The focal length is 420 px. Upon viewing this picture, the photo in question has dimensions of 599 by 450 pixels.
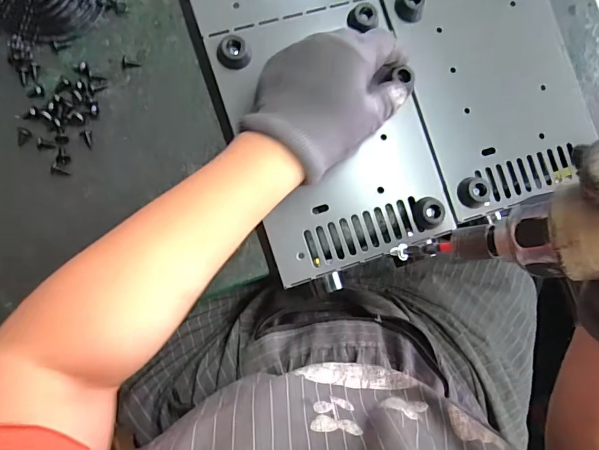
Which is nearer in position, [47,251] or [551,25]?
[47,251]

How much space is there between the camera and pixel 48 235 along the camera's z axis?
1.055 feet

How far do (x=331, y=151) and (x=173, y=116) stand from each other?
0.147 meters

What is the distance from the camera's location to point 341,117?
271 millimetres

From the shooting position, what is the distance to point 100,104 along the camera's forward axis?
0.336 metres

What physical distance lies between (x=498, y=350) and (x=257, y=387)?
316mm

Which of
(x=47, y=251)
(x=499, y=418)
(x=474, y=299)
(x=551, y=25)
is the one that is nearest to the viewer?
(x=47, y=251)

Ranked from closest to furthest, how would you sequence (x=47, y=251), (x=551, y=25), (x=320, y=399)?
(x=320, y=399) → (x=47, y=251) → (x=551, y=25)

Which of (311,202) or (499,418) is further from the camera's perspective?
(499,418)

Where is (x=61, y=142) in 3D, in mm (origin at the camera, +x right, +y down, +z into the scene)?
(-183, -63, 330)

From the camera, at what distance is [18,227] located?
0.322 metres

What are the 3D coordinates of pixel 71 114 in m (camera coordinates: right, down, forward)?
(-0.176, -0.086, 0.332)

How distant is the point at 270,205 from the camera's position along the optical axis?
27.5 cm

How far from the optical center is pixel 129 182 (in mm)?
337

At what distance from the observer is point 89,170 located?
1.088 ft

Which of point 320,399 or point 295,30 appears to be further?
point 295,30

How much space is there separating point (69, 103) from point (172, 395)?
0.270 m

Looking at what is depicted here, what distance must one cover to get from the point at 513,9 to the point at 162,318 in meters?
0.388

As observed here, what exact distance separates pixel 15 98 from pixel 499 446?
41.9 centimetres

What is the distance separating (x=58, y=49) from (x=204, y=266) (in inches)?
8.73

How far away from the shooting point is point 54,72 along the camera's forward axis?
1.105ft

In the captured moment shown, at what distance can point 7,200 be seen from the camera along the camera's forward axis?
1.060 ft

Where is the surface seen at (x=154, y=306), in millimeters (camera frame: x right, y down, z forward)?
(-86, 49, 252)
